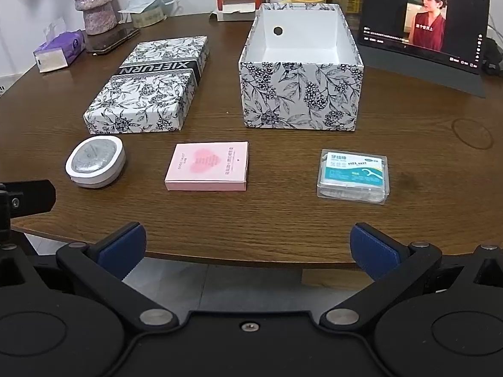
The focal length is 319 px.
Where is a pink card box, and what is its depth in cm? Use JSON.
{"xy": [207, 167], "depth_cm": 36.6}
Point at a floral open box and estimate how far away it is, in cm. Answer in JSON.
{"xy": [301, 94], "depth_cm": 39.1}
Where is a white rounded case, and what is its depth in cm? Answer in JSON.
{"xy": [96, 162], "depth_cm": 36.6}
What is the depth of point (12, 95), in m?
0.633
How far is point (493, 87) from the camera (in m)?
0.491
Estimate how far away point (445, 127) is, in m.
0.414
